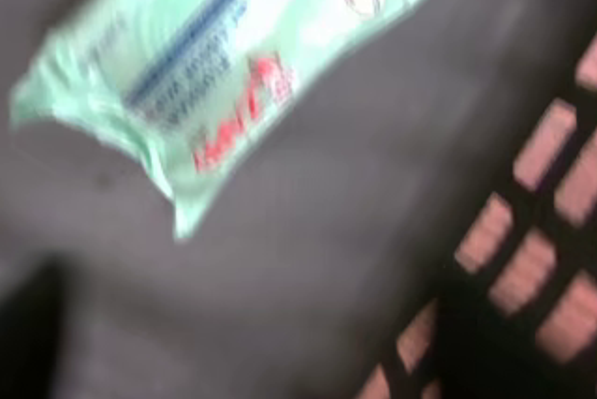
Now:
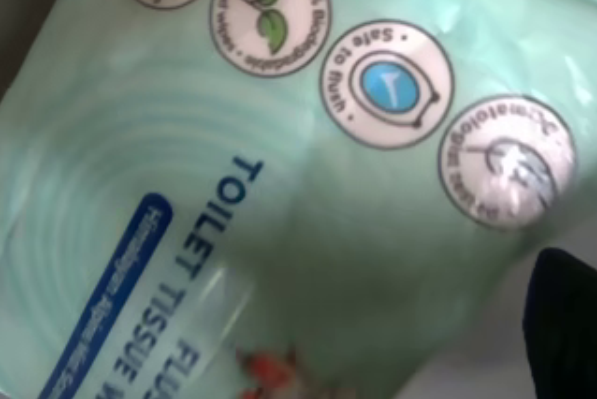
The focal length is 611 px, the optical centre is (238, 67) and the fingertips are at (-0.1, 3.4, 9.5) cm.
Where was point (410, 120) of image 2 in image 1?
out of view
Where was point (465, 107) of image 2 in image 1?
out of view
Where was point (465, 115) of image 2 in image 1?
out of view
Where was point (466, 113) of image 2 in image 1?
out of view
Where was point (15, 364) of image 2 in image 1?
[122, 73]
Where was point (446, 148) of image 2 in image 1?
out of view
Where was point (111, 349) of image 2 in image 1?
[183, 63]
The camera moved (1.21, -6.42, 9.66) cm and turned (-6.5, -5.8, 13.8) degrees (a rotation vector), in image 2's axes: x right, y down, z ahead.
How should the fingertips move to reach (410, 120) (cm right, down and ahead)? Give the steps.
Match in image 1: out of view, so can't triangulate
Depth by eye ≈ 8.0 cm
Right of the camera = (x − centre x) × depth ÷ focal length = (410 − 238) × 8.0 ÷ 611 = 2.3 cm
Down from the camera = (y − centre y) × depth ÷ focal length = (120 − 67) × 8.0 ÷ 611 = 0.7 cm
From the fingertips = (right, down, depth) − fingertips = (2.3, 0.7, 8.0) − (-0.1, 3.4, 9.5) = (2.4, -2.7, -1.5) cm
Between the fingers? no
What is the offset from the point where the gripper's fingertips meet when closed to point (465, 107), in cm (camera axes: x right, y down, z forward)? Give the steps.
Match in image 1: out of view, so can't triangulate
Depth by eye ≈ 8.0 cm
Right of the camera = (x − centre x) × depth ÷ focal length = (465 − 238) × 8.0 ÷ 611 = 3.0 cm
Down from the camera = (y − centre y) × depth ÷ focal length = (107 − 67) × 8.0 ÷ 611 = 0.5 cm
From the fingertips = (right, down, depth) − fingertips = (3.0, 0.5, 8.0) − (-0.1, 3.4, 9.5) = (3.1, -2.9, -1.5) cm
Between the fingers? no
